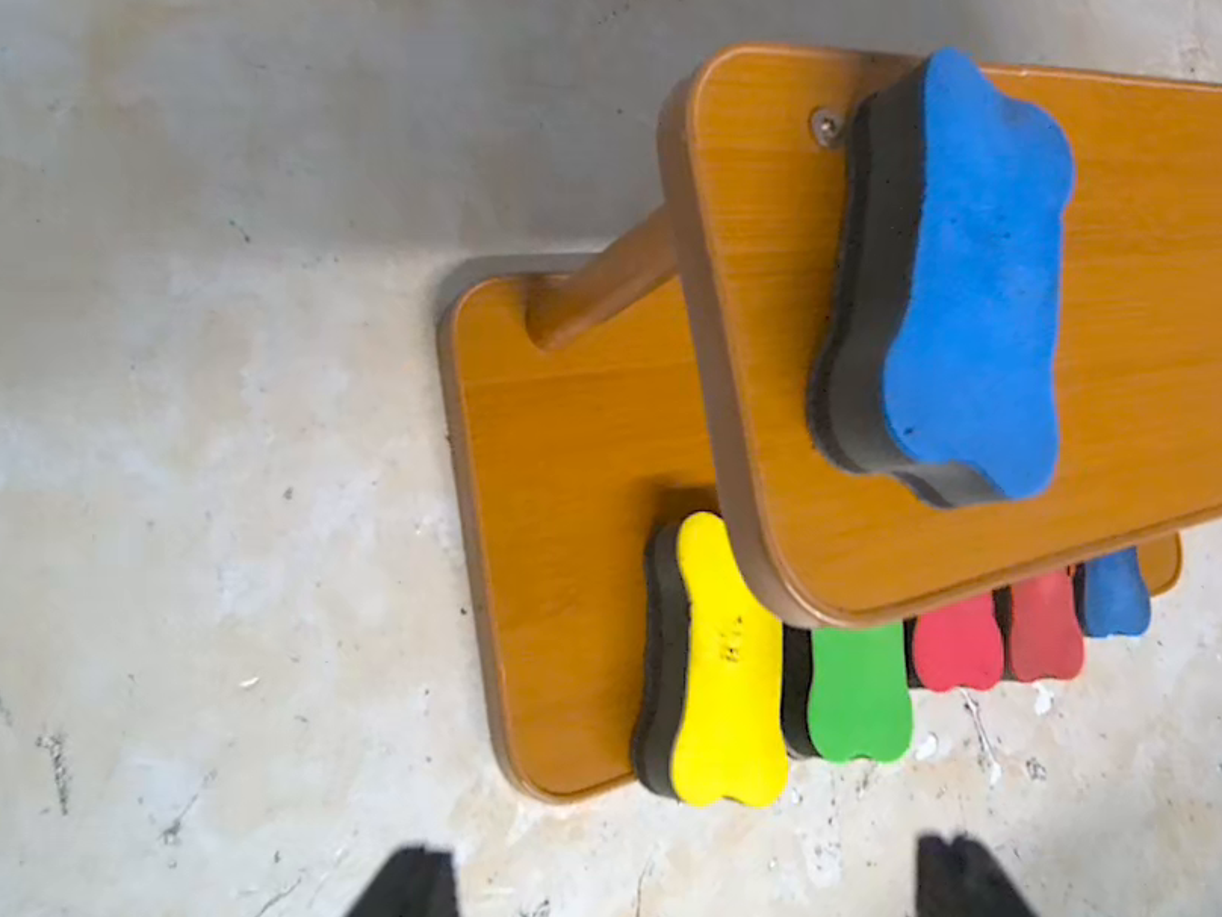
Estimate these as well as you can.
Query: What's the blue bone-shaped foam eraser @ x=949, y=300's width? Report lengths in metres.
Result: 0.039 metres
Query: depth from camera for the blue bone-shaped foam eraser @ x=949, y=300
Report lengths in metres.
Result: 0.166 metres
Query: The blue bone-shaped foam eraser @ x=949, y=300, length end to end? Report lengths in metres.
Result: 0.074 metres
